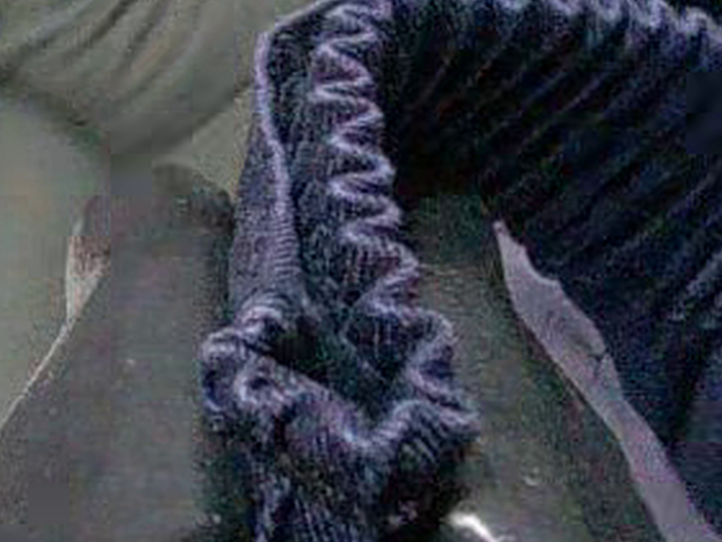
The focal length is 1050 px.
Next, the distance between the spot at pixel (448, 314) and the spot at pixel (581, 104). (in cm) Round it. Say it as you would aloud.
four centimetres
The spot at pixel (448, 314) vs the spot at pixel (684, 191): is the first one nearer the camera? (yes/no)
yes
what is distance between the spot at pixel (707, 173) and the spot at pixel (263, 222)
(in cm) Round it. Say it as you would aloud.
six centimetres
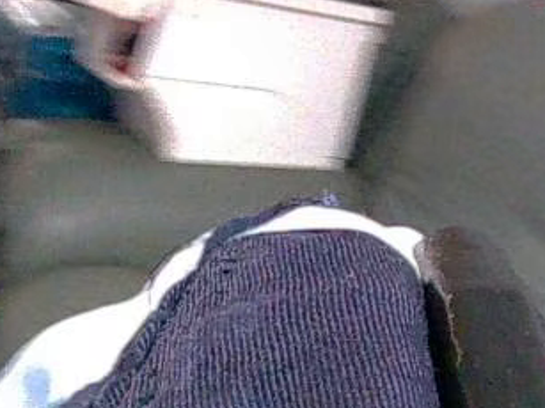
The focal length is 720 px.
Next, the distance between the spot at pixel (295, 93) and the spot at pixel (240, 48). (in cm) Round it. Say it as you would aloud.
twelve centimetres
The spot at pixel (221, 89) vs the spot at pixel (325, 405): is the first one nearer the camera? (yes/no)
no
what is distance between the spot at pixel (364, 117) and the spot at pixel (380, 392)
(in cm) Round it. Say it as you would aloud.
one hundred nineteen centimetres
